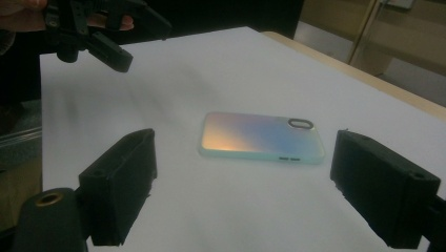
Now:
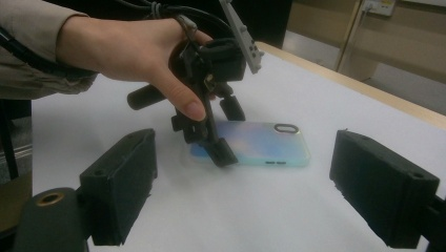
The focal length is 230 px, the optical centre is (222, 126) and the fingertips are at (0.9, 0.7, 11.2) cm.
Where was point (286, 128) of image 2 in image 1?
[300, 123]
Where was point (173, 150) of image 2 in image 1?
[182, 141]
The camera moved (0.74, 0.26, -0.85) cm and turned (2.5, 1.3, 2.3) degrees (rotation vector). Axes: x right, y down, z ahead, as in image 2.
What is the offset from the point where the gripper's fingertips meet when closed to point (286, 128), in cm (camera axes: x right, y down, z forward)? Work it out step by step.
In image 1: (300, 123)
Lens distortion: small
Without the rotation = (300, 123) rotated by (-2.5, -1.3, -2.3) degrees = (294, 130)
Shift in x = 294 − 286 = 8 px, too small to triangulate
Depth ≈ 33.1 cm
Right of the camera = (x − centre x) × depth ÷ focal length = (286 − 222) × 33.1 ÷ 230 = 9.2 cm
Down from the camera = (y − centre y) × depth ÷ focal length = (128 − 126) × 33.1 ÷ 230 = 0.3 cm
Offset = (right, down, depth) − fingertips = (9.2, 0.3, 33.1) − (0.9, 0.7, 11.2) = (8.3, -0.4, 21.9) cm
Between the fingers? no
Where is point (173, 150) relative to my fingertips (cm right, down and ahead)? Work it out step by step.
In image 1: (182, 141)
Lens distortion: small
Without the rotation = (182, 141) rotated by (-2.5, -1.3, -2.3) degrees = (177, 153)
Shift in x = 177 − 173 = 4 px, too small to triangulate
Depth ≈ 28.7 cm
Right of the camera ≈ -6.3 cm
Down from the camera ≈ 3.1 cm
Offset = (right, down, depth) − fingertips = (-6.3, 3.1, 28.7) − (0.9, 0.7, 11.2) = (-7.2, 2.4, 17.5) cm
Between the fingers? no
